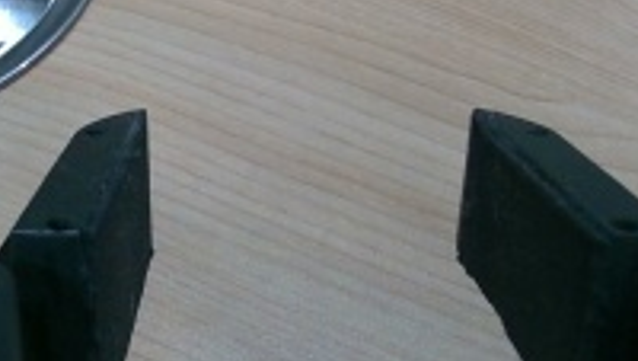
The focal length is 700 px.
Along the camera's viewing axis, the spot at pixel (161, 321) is 0.163 meters out.
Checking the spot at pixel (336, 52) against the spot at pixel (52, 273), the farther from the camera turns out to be the spot at pixel (336, 52).
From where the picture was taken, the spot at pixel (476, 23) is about 0.219 meters away.
